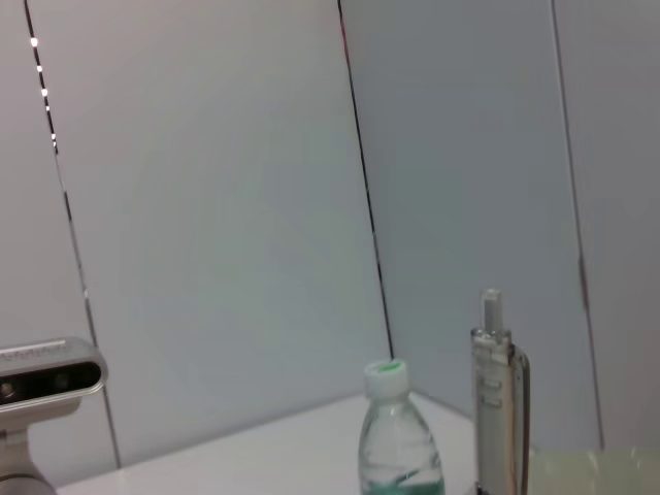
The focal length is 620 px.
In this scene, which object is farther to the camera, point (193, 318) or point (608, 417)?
point (193, 318)

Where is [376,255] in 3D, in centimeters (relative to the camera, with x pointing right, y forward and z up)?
(5.9, 91.9, -1.0)

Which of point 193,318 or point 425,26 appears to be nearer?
point 425,26

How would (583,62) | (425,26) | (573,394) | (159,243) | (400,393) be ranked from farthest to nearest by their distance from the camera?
1. (159,243)
2. (425,26)
3. (573,394)
4. (583,62)
5. (400,393)

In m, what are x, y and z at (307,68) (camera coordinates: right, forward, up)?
(-0.040, 0.866, 0.249)

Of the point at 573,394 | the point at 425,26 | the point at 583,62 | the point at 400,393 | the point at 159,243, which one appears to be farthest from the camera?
the point at 159,243

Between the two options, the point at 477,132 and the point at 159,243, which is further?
the point at 159,243

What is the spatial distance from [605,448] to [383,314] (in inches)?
15.99

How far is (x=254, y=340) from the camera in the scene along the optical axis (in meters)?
0.863

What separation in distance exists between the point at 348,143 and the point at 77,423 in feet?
1.682

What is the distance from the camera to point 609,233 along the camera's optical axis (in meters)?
0.523

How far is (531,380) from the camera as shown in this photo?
652 millimetres

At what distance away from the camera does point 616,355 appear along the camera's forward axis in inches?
21.31

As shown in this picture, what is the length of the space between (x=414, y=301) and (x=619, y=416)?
34.0 cm

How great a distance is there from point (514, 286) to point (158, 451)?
0.505 metres

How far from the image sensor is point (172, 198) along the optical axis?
0.812m

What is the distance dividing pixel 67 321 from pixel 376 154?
0.455 metres

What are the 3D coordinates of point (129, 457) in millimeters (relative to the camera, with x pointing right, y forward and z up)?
(-267, 811, -269)

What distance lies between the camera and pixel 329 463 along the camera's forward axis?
71.4 centimetres

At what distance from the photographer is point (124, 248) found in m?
0.795

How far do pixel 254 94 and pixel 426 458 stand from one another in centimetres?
56.8

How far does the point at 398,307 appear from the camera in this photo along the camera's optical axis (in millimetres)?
895

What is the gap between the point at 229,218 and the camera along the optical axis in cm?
83.9
